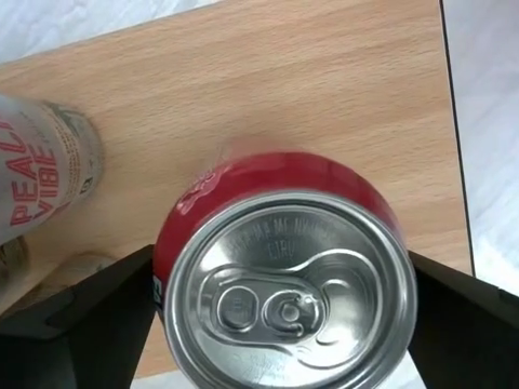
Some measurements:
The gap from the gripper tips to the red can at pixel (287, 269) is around 30 millimetres.
